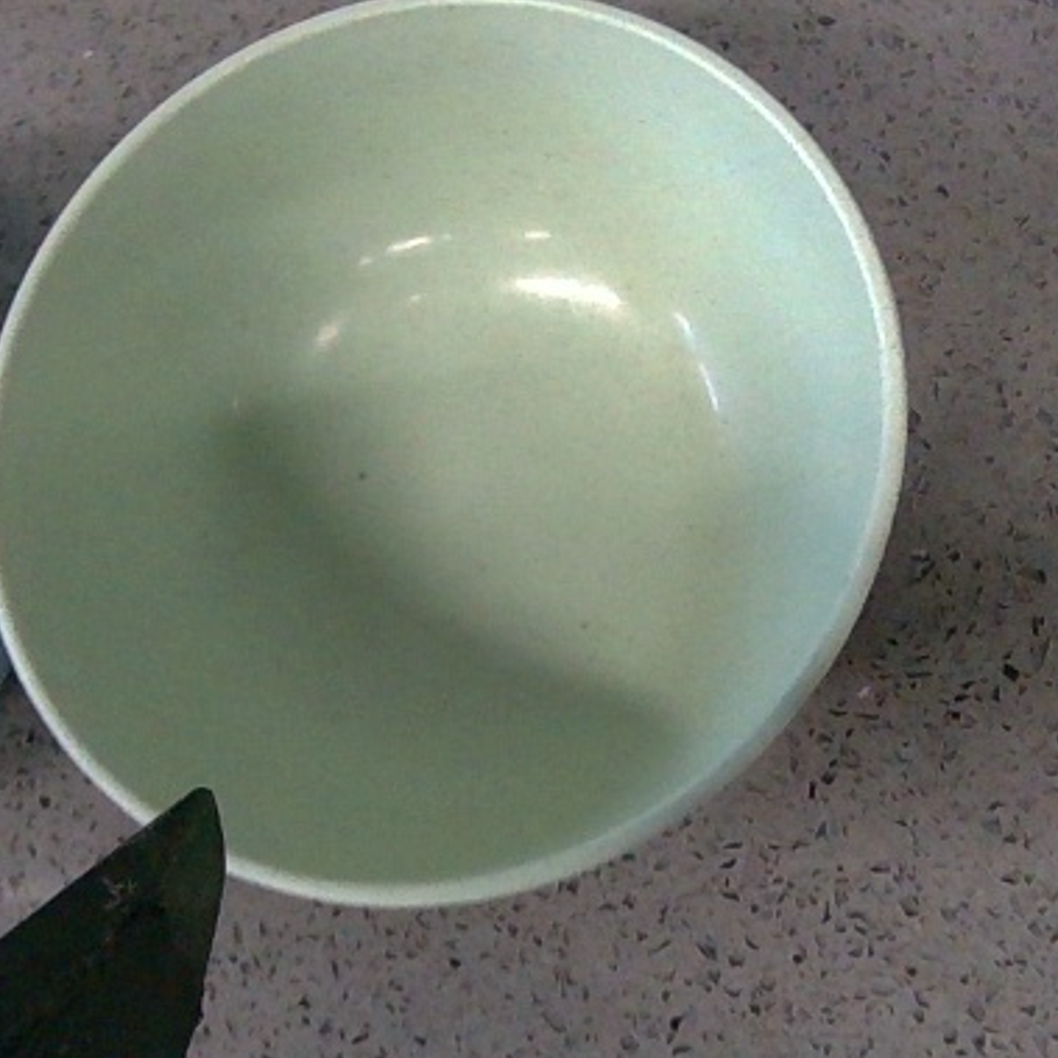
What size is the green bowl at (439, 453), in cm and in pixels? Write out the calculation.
Physical span ≈ 13.0 cm
Opposite edges: (42, 710), (839, 179)
Span in the image = √((839 − 42)² + (710 − 179)²) = 958 px
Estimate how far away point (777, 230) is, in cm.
15.7
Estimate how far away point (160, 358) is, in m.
0.184
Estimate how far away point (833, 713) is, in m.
0.189
